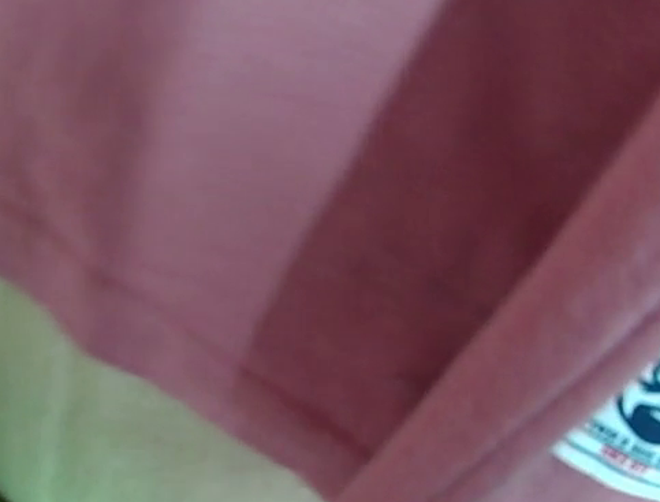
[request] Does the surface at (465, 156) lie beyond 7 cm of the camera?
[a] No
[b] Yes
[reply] b
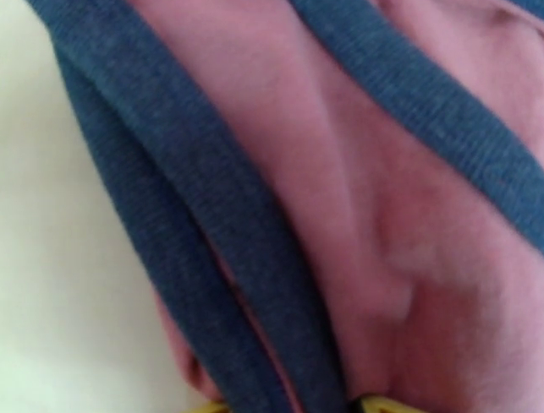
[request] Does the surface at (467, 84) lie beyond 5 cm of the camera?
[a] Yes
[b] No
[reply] a
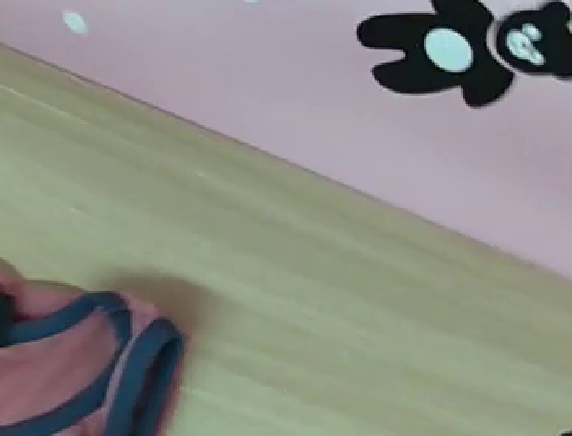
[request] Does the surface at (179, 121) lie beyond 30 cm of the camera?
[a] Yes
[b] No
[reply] a
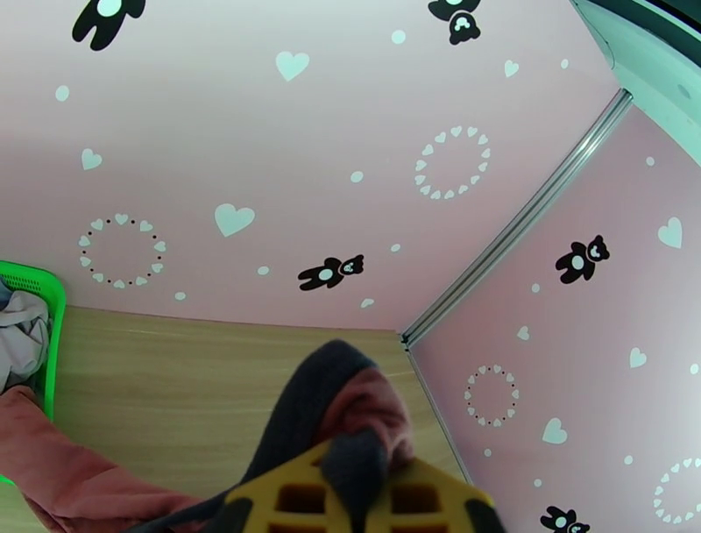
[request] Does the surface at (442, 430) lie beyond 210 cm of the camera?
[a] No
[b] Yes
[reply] a
